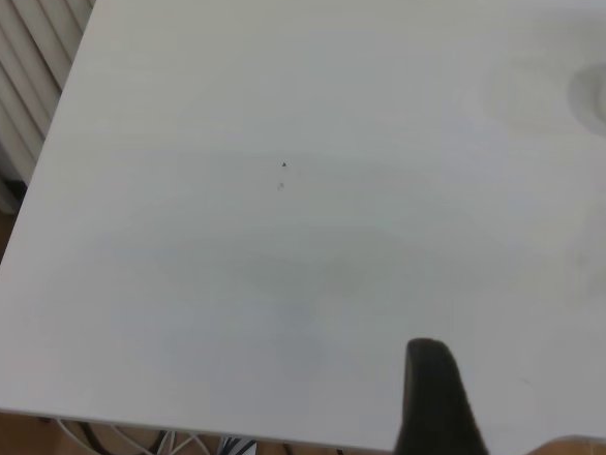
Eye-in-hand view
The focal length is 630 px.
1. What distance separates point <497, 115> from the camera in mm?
It's 571 millimetres away.
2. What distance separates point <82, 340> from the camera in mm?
It's 477 millimetres away.
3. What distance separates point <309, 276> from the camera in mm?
It's 500 millimetres away.
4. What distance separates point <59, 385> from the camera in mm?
It's 461 millimetres away.
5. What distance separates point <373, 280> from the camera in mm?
It's 498 millimetres away.
